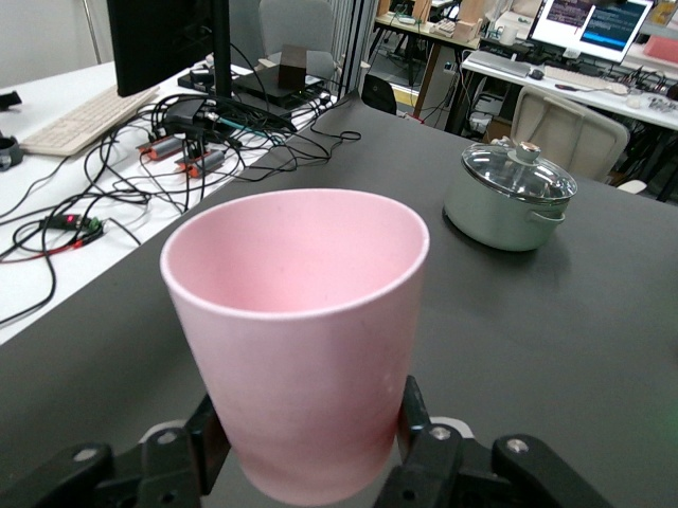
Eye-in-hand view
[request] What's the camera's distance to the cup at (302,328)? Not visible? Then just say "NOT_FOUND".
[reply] 7.9 centimeters.
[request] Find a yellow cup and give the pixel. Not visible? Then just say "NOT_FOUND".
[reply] NOT_FOUND
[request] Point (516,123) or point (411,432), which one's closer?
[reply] Point (411,432) is the nearer one.
